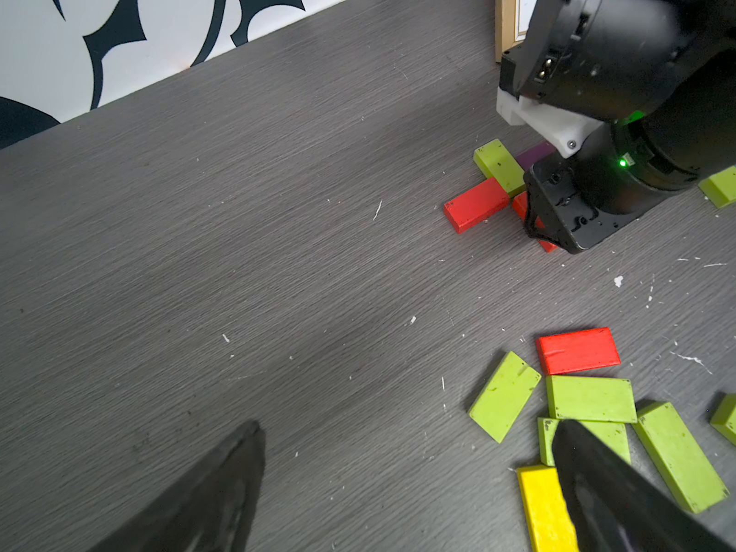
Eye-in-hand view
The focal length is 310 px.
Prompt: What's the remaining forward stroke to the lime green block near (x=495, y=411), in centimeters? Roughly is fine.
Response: About 10cm along the axis.

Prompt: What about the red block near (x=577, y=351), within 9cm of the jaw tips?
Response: no

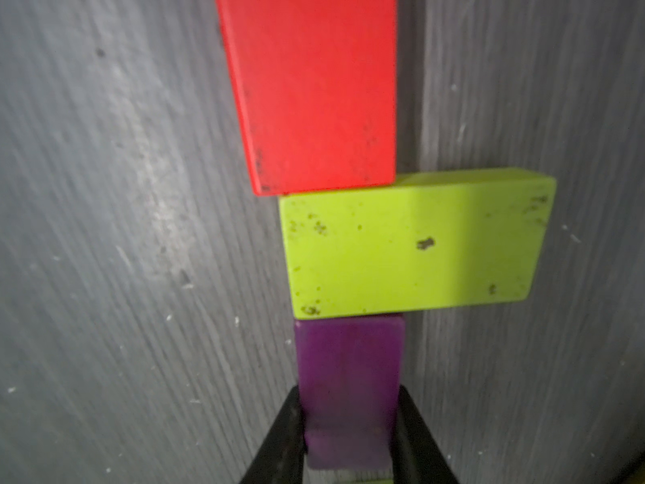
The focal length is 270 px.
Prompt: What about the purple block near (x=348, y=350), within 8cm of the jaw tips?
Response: yes

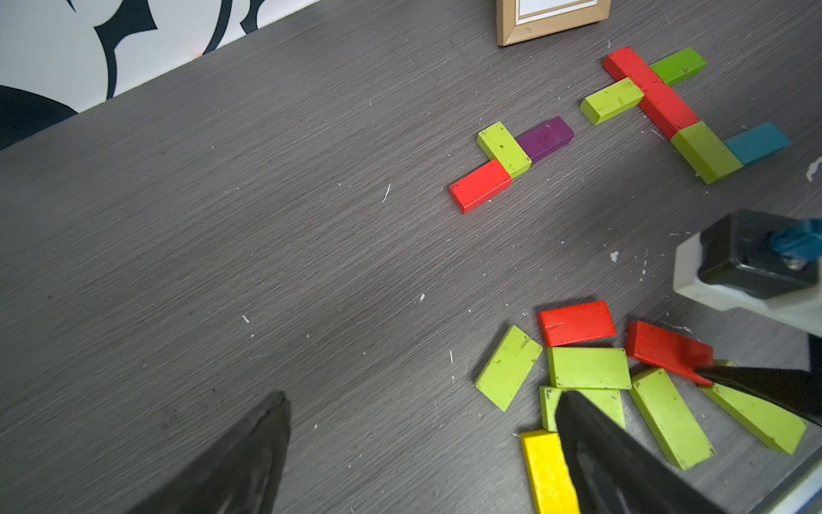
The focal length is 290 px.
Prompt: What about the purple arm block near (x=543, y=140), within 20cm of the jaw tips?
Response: no

